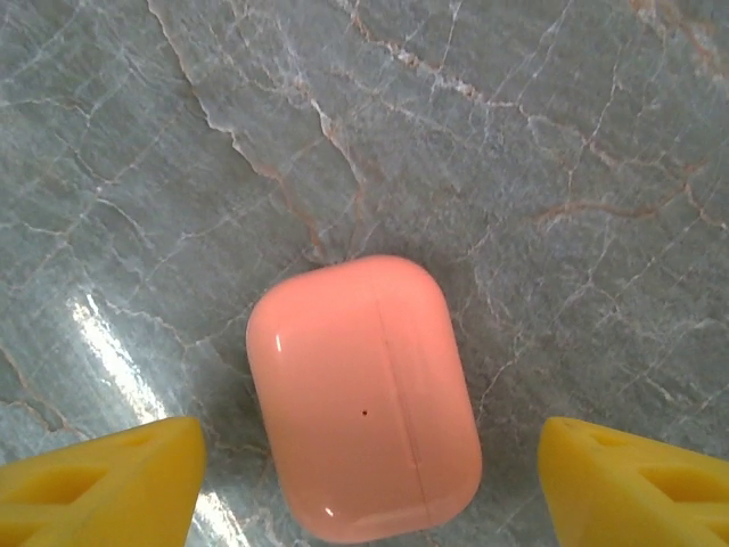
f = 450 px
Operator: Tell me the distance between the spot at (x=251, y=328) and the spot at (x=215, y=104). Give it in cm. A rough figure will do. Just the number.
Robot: 6
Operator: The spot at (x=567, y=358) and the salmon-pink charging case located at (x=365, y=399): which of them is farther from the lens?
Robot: spot at (x=567, y=358)
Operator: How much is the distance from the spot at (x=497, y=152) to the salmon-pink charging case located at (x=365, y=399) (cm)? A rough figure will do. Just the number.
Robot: 7
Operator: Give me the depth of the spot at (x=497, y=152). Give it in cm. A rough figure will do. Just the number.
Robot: 11
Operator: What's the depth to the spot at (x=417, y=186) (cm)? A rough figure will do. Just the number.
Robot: 11
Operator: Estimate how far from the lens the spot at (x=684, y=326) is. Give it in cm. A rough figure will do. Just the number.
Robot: 11
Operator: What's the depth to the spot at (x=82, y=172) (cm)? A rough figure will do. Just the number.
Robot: 11
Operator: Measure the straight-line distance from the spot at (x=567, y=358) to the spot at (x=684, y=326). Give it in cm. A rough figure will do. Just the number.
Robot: 3
